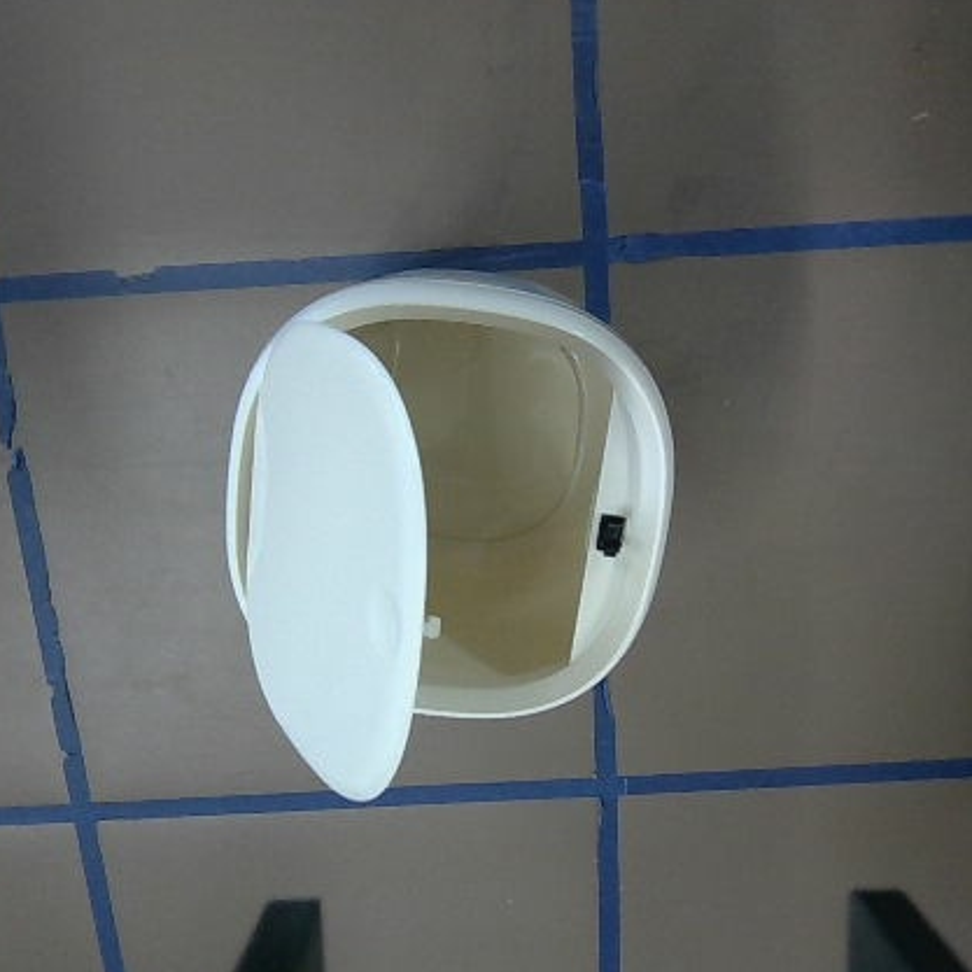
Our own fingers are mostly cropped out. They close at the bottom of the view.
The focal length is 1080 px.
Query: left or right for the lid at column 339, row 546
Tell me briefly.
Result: Left, that's it.
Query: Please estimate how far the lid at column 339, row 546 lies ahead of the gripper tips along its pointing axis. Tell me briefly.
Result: 10.7 cm or so.
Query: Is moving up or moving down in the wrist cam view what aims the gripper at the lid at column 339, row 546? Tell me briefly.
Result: Up from the camera's view.
